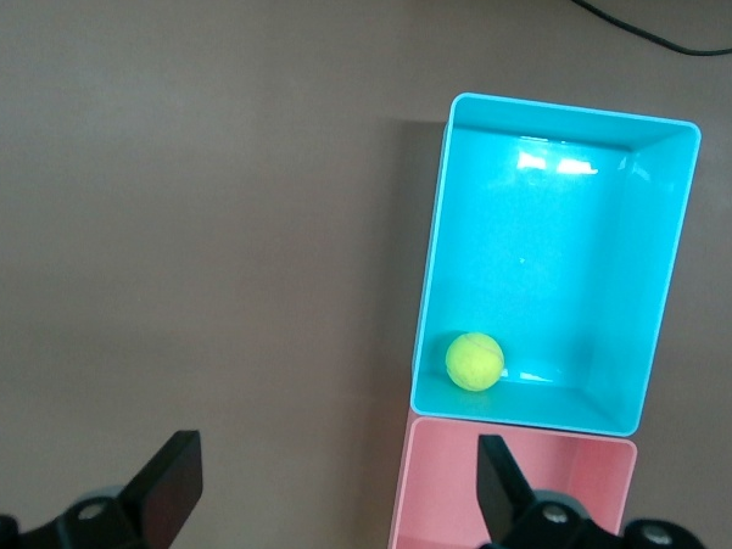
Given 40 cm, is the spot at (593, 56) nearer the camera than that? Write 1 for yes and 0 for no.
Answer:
0
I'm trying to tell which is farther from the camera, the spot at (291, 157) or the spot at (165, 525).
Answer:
The spot at (291, 157).
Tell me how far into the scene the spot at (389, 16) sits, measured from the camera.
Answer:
52 cm.
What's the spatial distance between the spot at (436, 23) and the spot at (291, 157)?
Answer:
22 cm.
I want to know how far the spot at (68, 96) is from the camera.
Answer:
54 cm.
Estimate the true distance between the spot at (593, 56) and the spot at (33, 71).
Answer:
63 cm.
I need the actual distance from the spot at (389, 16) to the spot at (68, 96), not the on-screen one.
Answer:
37 cm.
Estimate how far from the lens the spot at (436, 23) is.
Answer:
52 cm.
